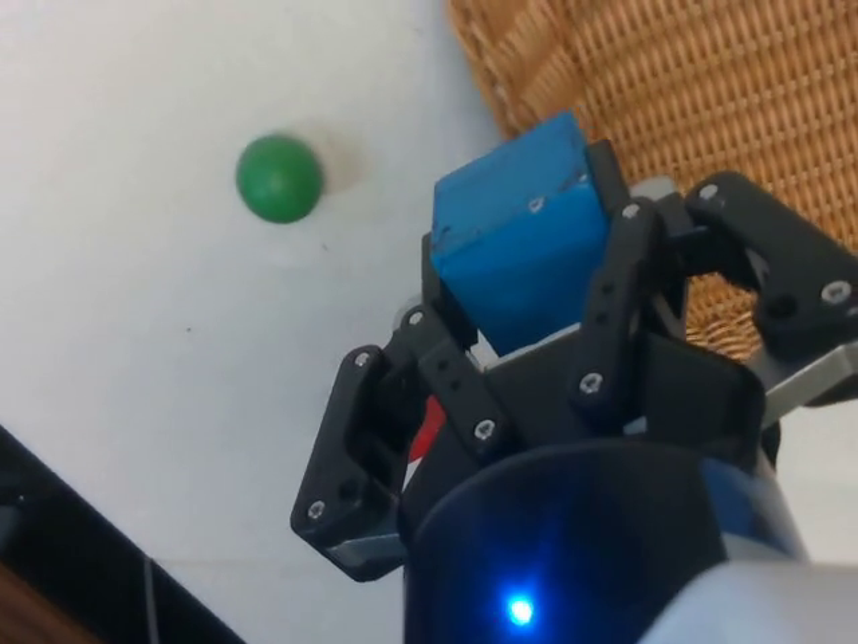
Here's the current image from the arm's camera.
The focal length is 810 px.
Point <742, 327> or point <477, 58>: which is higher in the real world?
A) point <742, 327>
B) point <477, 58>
B) point <477, 58>
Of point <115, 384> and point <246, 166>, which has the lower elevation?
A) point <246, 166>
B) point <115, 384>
B) point <115, 384>
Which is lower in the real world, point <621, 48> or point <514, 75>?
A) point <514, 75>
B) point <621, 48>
B) point <621, 48>
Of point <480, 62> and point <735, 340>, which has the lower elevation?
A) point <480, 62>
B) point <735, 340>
B) point <735, 340>
